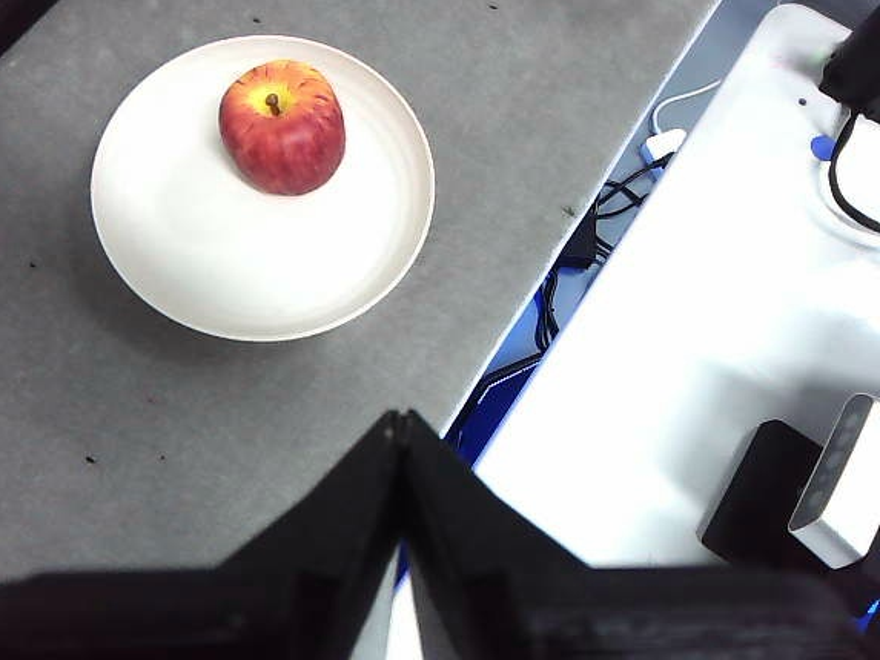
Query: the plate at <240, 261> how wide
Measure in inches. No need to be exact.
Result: 8 in
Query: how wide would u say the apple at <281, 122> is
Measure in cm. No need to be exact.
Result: 7 cm
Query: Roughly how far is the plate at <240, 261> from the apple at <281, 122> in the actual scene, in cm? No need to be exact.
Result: 9 cm
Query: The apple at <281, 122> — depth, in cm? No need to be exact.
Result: 40 cm
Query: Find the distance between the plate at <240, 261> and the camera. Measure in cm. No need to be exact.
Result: 42 cm
